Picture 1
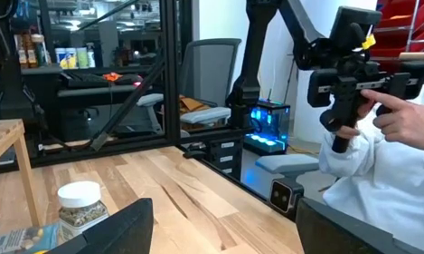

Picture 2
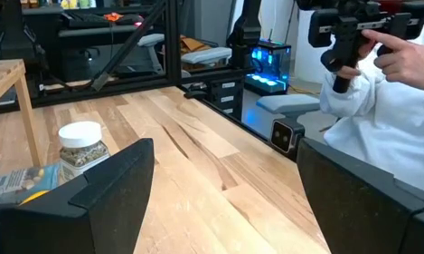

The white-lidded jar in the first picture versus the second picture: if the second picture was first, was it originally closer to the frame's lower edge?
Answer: no
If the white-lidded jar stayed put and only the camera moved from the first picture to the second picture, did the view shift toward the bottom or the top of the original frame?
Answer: the bottom
